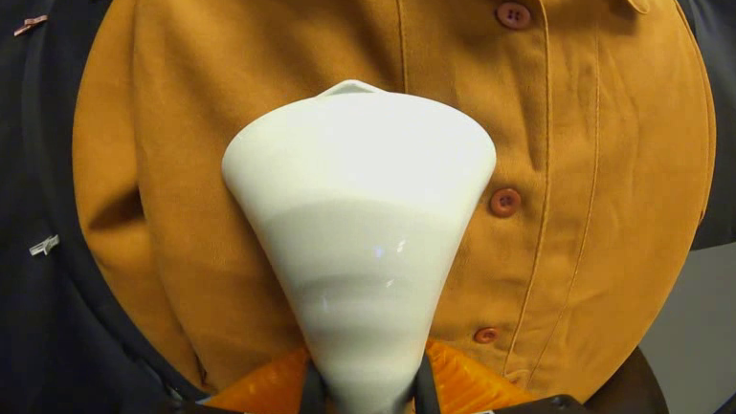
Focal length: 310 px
Please estimate how far the mustard-brown shirt at column 201, row 139 lies from the white garment steamer at column 359, row 234. Report lengths in meters. Answer in JSON. -> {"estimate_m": 0.081}
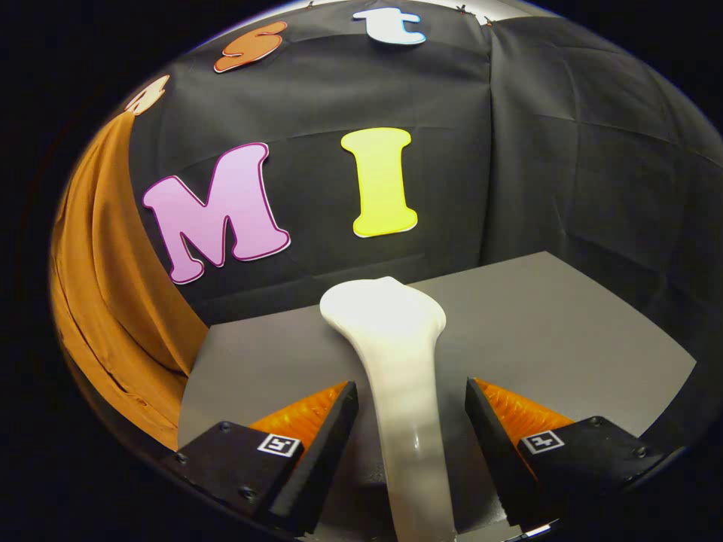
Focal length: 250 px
Please estimate how far the spot at column 606, row 211 lies from the grey table at column 565, row 339. Report lengths in meters. Answer in JSON. -> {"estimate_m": 0.496}
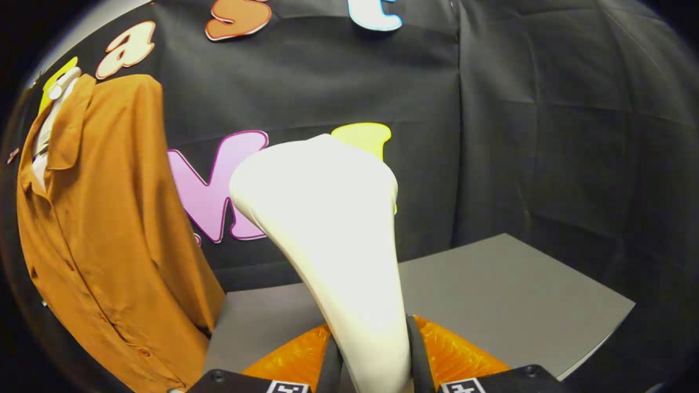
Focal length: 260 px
Please estimate how far the spot at column 567, row 347 lies from the spot at column 233, row 295. Report lengths in meters. Answer in JSON. -> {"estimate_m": 0.442}
